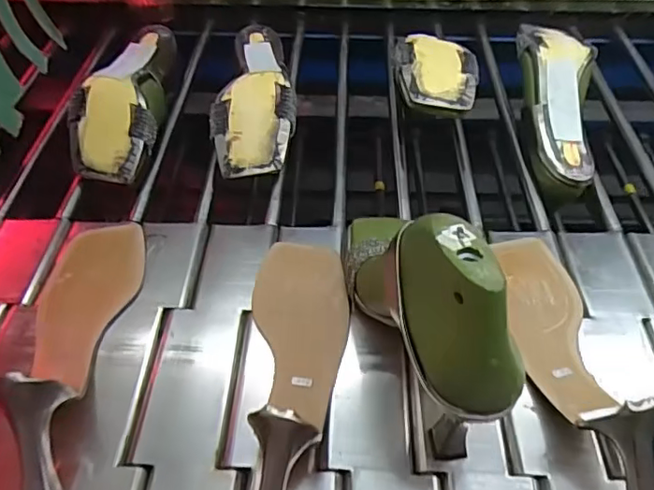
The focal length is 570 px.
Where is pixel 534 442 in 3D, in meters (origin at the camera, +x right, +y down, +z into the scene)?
(0.142, 0.135, 0.386)

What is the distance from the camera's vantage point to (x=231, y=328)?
0.442 metres

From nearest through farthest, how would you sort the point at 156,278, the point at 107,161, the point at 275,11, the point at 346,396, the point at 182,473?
the point at 182,473 < the point at 346,396 < the point at 156,278 < the point at 107,161 < the point at 275,11

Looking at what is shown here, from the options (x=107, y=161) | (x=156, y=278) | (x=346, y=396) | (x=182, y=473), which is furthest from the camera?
(x=107, y=161)

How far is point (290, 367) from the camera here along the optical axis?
0.415m

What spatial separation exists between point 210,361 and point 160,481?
9.0 centimetres

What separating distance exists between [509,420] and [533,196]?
24.4 cm

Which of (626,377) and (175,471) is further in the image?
(626,377)

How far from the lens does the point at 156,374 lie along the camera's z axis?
0.418 m

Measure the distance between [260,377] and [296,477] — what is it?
0.078m

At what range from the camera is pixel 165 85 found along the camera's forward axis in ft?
2.075

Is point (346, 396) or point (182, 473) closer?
point (182, 473)

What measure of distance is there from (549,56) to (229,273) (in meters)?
0.393

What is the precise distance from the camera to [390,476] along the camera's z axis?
0.370 meters

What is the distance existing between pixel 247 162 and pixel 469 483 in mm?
343

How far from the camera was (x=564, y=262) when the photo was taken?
0.493 metres

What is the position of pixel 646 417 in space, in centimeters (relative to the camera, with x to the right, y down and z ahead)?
(18.4, 10.0, 32.6)

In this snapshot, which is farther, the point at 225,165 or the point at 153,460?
the point at 225,165

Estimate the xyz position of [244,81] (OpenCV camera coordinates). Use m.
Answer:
(-0.082, -0.163, 0.563)

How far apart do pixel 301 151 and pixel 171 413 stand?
23.25 inches

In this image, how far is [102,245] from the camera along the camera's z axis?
48.1 centimetres

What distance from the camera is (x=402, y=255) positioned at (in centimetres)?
35.9

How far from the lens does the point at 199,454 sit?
14.71 inches
